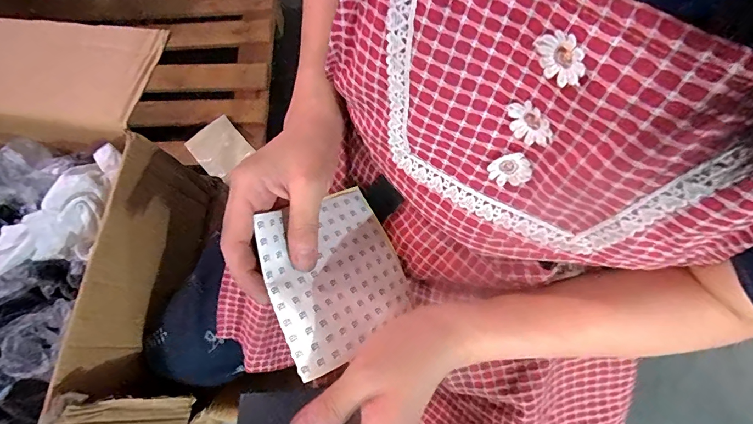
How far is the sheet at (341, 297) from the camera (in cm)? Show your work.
Edge pixels: (274, 210), (335, 369)
Real span ≈ 13.6 cm
Span in pixels = sqrt((335 - 274)^2 + (369 - 210)^2) = 170 px
Focal length ≈ 390 px
Distance = focal length * real span / span in pixels = 390 * 13.6 / 170 = 31.2 cm
